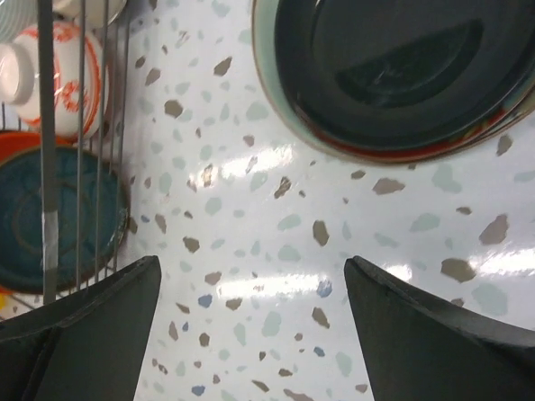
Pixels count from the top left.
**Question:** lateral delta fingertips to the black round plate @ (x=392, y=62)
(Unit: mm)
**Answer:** 83 mm right.

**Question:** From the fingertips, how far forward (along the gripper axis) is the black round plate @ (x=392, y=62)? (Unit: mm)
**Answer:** Around 124 mm.

